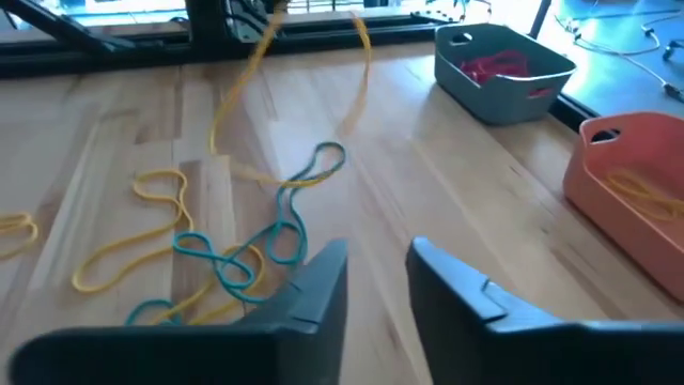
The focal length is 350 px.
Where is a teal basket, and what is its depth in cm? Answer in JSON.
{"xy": [504, 102], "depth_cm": 35.2}
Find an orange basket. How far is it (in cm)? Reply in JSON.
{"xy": [623, 182], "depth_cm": 30.5}
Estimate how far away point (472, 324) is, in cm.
6.1
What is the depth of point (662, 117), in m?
0.29
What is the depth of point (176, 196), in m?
0.29
